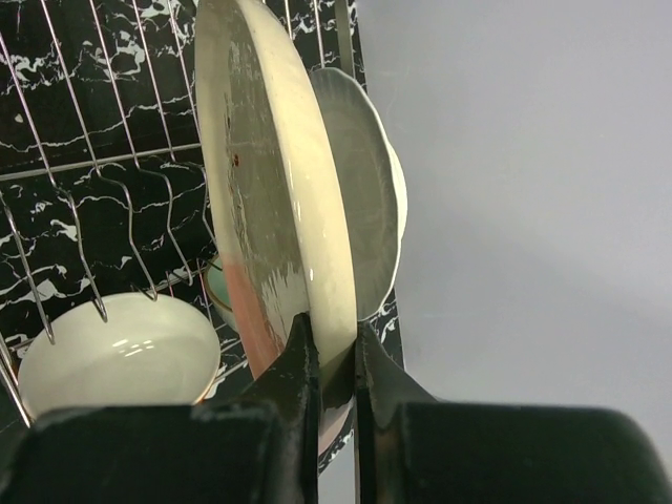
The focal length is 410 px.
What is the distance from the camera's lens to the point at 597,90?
41.5cm

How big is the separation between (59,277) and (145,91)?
0.537ft

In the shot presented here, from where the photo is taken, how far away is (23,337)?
0.30 m

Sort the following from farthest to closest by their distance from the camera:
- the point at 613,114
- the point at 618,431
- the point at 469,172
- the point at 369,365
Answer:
the point at 469,172
the point at 613,114
the point at 369,365
the point at 618,431

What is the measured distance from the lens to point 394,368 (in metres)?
0.09

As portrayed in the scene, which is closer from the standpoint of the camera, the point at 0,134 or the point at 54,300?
the point at 0,134

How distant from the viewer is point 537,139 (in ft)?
1.54

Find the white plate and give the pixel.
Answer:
[370, 190]

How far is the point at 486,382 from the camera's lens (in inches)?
26.91

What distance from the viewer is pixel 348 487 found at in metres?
0.61

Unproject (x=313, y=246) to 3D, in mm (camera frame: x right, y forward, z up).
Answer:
(-7, 102, 3)

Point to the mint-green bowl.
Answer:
(217, 286)

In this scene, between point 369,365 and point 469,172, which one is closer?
point 369,365

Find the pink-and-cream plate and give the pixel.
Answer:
(263, 201)

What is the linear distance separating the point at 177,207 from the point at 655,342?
560mm

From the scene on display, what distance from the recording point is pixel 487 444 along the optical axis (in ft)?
0.10

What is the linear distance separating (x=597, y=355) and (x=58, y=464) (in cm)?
63.7

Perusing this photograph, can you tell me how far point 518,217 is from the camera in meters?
0.53

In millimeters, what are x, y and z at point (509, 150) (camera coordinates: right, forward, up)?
(205, 495, 128)

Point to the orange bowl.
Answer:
(116, 357)

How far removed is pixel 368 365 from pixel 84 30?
13.48 inches
